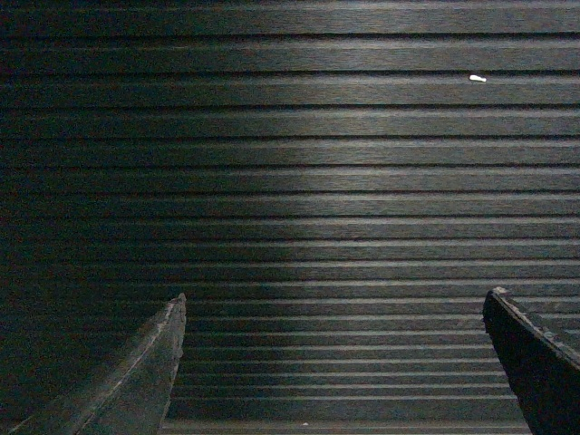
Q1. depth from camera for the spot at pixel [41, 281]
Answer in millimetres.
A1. 329 mm

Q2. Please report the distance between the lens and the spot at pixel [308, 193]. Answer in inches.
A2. 11.8 in

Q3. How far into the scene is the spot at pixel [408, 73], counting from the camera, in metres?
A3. 0.252 m

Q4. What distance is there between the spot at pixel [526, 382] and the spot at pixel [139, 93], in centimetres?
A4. 27.0 cm

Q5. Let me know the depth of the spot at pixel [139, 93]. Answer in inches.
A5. 10.1 in

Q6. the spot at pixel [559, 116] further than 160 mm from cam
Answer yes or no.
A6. Yes

